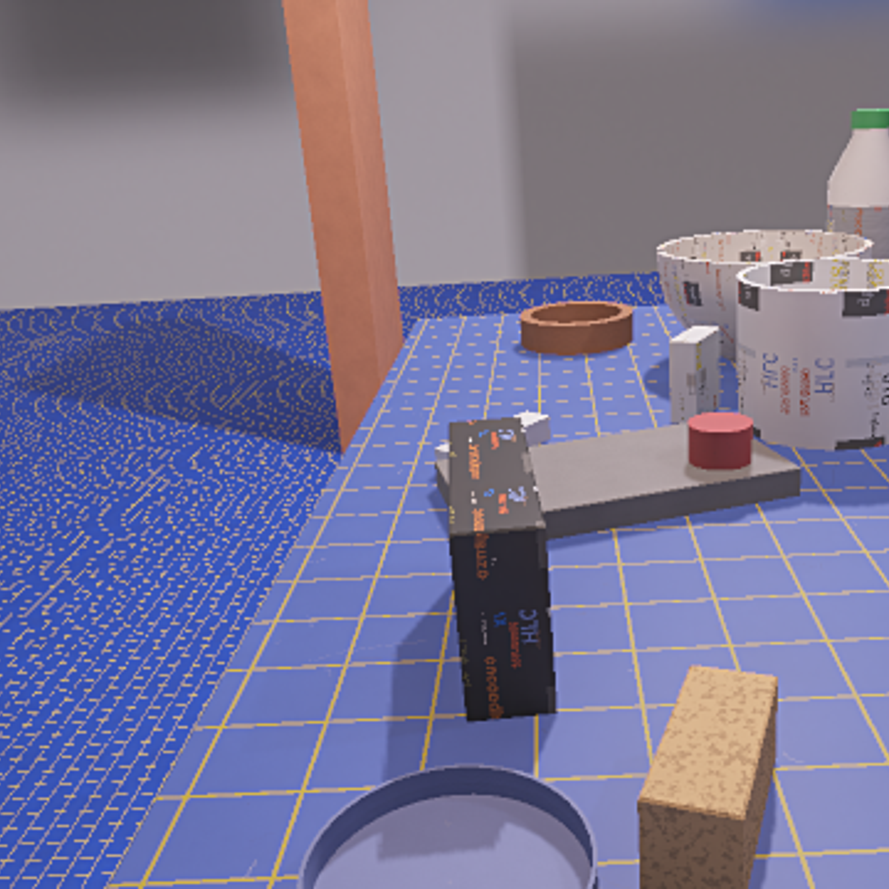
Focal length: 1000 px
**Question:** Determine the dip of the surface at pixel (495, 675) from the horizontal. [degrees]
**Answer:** 90

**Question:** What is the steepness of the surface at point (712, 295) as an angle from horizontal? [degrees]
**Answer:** 79

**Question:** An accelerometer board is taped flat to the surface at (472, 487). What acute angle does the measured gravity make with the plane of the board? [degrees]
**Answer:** 90

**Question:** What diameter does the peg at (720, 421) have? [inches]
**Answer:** 1.3

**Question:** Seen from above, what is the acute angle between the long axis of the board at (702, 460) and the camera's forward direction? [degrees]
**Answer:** 81

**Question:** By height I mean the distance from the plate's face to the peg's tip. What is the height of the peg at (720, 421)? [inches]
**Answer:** 0.8

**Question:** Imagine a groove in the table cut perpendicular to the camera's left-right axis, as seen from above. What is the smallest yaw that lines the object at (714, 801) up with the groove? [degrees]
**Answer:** 27

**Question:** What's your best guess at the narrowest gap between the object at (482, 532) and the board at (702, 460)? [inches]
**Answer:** 0.7

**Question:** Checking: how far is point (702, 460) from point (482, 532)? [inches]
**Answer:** 8.4

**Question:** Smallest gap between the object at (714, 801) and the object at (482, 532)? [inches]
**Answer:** 1.8

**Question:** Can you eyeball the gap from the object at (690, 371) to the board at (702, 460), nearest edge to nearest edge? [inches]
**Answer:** 1.2

